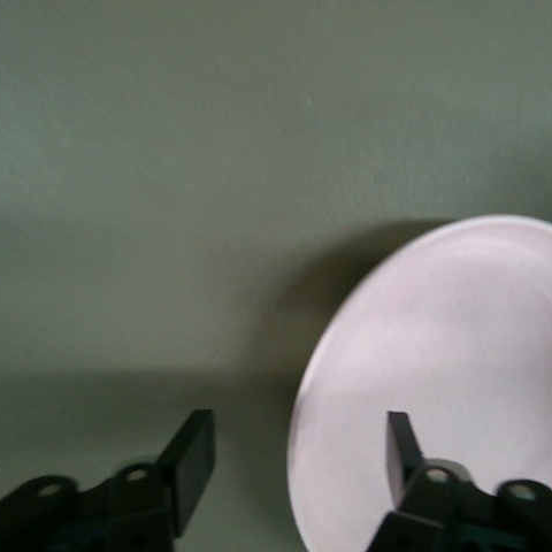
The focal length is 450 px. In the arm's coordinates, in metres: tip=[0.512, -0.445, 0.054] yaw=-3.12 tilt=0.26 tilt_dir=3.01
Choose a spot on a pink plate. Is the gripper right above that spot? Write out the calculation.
Pink plate: pixel (496, 330)
Where the gripper would land: (277, 395)
Error right in the picture ≈ 0.113 m
Error up in the picture ≈ 0.026 m
Picture right, in the arm's axes = (cos(yaw), sin(yaw)) = (cos(-3.12), sin(-3.12)) = (-1.000, -0.022)
Picture up, in the arm's axes = (-sin(yaw), cos(yaw)) = (0.022, -1.000)
Move = error right * picture right + error up * picture up = 0.113 * (-1.000, -0.022) + 0.026 * (0.022, -1.000) = (-0.112, -0.028) m
Goal = tip + move = (0.512, -0.445) + (-0.112, -0.028) = (0.400, -0.473) m
Distance to move = sqrt((-0.112)^2 + (-0.028)^2) = 0.115 m
Lined up (within 0.02 m)? 0.115 >= 0.02, so no
